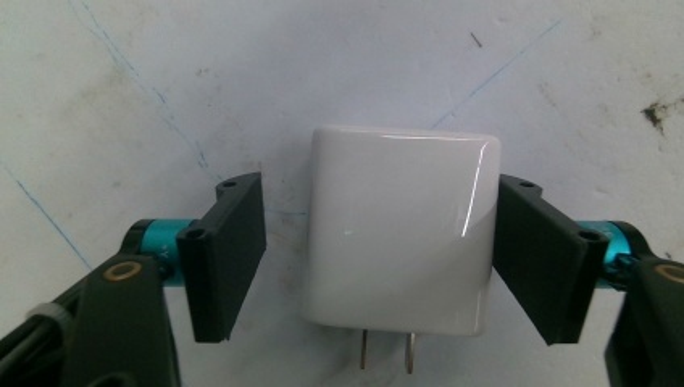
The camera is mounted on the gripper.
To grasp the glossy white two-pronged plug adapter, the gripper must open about 41 mm.
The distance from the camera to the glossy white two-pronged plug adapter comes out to 83 mm.
